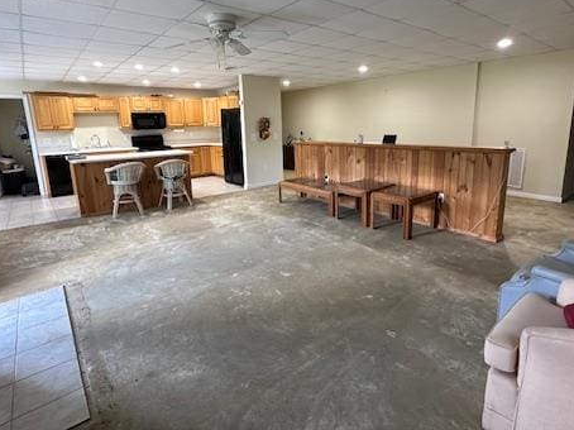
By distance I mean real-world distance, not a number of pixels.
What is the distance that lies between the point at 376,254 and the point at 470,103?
4.43m

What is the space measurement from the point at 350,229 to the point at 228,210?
2.14 meters

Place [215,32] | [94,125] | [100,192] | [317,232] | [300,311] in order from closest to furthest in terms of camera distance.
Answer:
[300,311]
[215,32]
[317,232]
[100,192]
[94,125]

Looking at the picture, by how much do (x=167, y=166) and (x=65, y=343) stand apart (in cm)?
333

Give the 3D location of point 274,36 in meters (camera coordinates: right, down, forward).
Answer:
(-0.14, -2.16, 3.63)

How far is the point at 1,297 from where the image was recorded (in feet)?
9.48

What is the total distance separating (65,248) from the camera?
3.92m

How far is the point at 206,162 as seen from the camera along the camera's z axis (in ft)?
28.7

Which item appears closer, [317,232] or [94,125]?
[317,232]

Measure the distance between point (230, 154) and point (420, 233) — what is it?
15.6 ft

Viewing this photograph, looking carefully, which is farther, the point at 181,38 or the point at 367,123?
the point at 367,123

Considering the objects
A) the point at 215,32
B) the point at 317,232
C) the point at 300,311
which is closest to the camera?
the point at 300,311

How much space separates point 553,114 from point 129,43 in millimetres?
6459

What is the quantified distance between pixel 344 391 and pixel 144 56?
4.84 metres

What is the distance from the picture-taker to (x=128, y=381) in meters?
1.92

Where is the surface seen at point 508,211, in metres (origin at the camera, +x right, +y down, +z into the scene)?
(3.41, -0.08, 4.84)

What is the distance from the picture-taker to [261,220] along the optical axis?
4.69 metres

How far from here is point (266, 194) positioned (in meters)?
6.39

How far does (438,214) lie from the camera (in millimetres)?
4206

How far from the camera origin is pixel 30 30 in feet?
10.7

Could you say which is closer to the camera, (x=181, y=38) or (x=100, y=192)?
(x=181, y=38)

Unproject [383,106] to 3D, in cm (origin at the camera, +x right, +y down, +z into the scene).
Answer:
(236, -267, 748)

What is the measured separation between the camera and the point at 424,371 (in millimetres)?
1888
